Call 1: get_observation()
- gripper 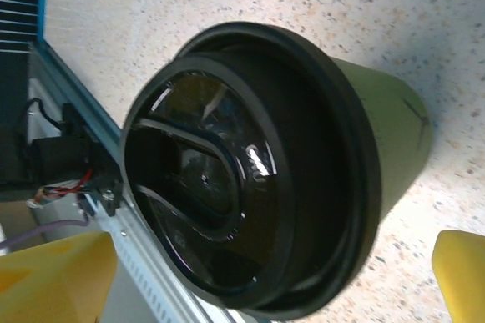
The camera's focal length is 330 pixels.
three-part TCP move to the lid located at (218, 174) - 15 mm to the left, 22 mm up, 5 mm forward.
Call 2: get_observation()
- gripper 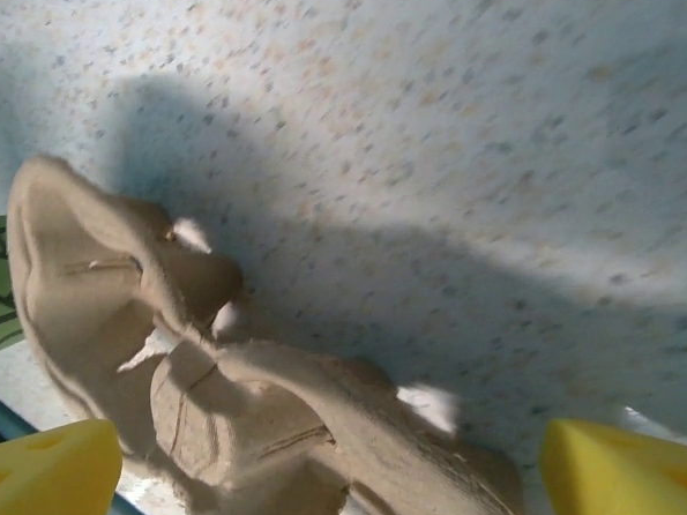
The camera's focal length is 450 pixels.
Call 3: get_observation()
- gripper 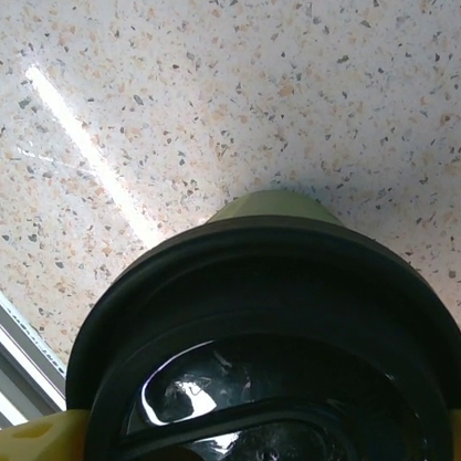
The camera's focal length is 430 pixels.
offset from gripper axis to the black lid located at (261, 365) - 2 mm to the left, 21 mm up.
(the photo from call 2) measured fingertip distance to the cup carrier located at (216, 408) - 42 mm.
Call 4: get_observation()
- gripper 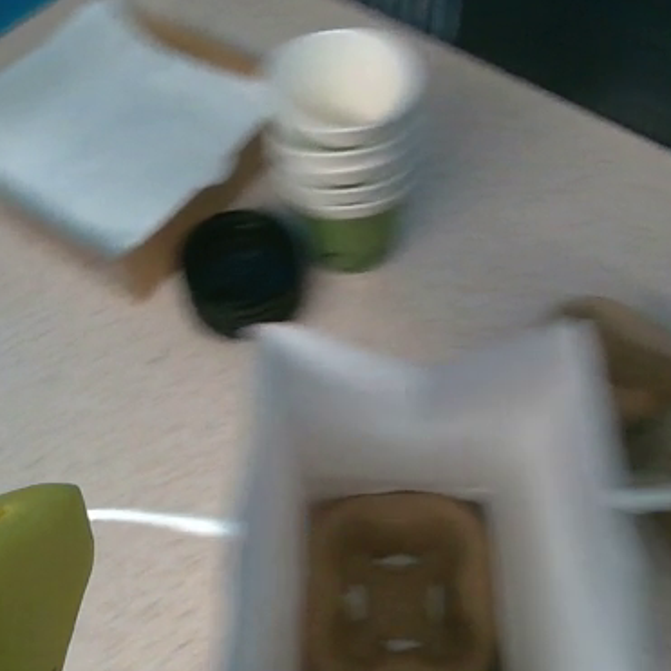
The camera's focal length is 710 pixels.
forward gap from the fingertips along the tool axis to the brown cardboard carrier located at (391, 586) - 222 mm.
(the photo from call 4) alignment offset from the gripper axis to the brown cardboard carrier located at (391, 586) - 5 mm to the right, 290 mm down.
